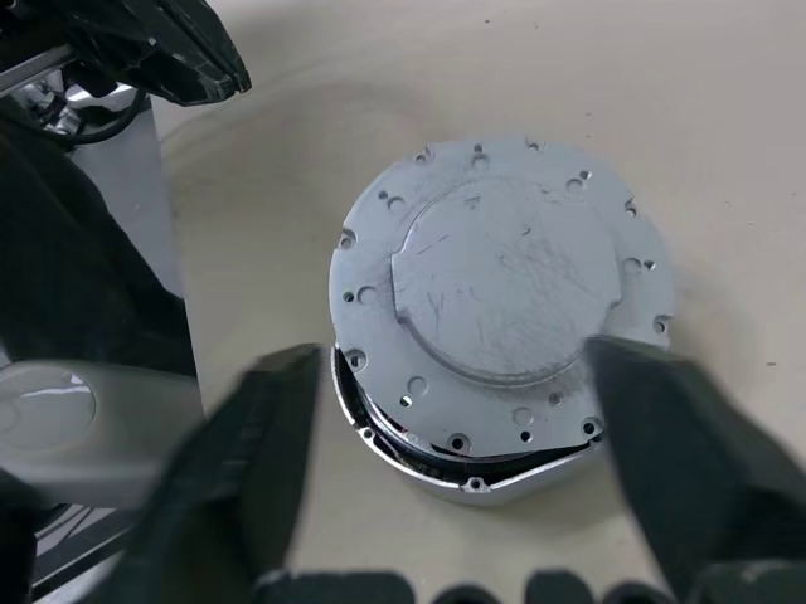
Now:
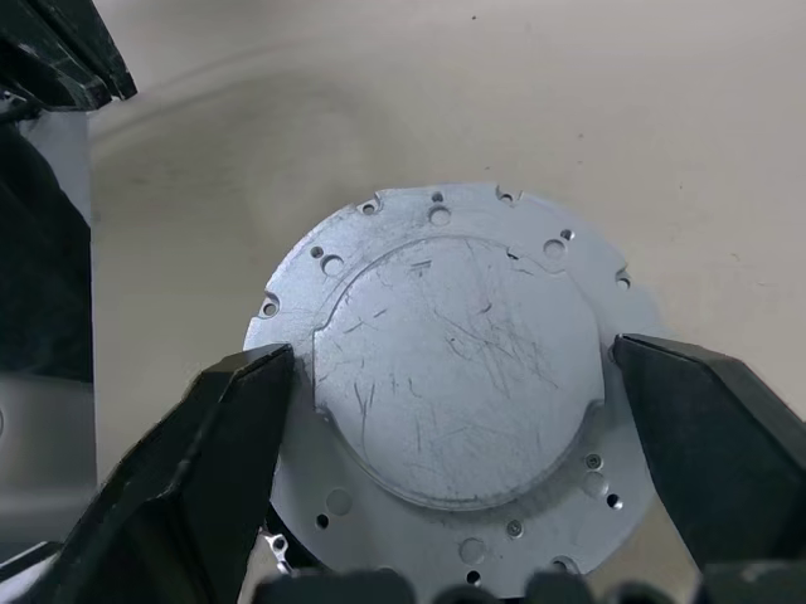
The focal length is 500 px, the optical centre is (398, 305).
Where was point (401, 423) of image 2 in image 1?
[467, 319]
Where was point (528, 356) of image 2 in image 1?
[559, 266]
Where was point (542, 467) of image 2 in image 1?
[575, 344]
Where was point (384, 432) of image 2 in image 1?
[455, 326]
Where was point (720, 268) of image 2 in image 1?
[718, 211]
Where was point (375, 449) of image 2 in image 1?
[449, 339]
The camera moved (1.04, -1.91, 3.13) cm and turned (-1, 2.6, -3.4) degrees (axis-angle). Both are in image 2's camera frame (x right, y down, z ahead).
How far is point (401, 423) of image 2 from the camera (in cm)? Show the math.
Same point in image 1: (467, 319)
Lens distortion: small
With the camera's turn undone = (467, 319) rotated by (1, -2.6, 3.4) degrees = (443, 314)
Parallax in y = 314 - 423 = -109 px
Pixels from centre = 314 - 305 = 9 px
Depth = (focal length * move down - pixels from centre * move ahead) / parallax = (500 * (-1.91) - 9 * 3.13) / (-109) = (-955 - 28.17) / (-109) = -983.17 / (-109) = 9.0 cm
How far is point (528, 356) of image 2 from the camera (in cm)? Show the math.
Same point in image 1: (559, 266)
Lens distortion: small
With the camera's turn undone = (559, 266) rotated by (1, -2.6, 3.4) degrees = (537, 267)
Parallax in y = 267 - 356 = -89 px
Pixels from centre = 267 - 305 = -38 px
Depth = (focal length * move down - pixels from centre * move ahead) / parallax = (500 * (-1.91) - (-38) * 3.13) / (-89) = (-955 - (-118.94)) / (-89) = -836.06 / (-89) = 9.4 cm
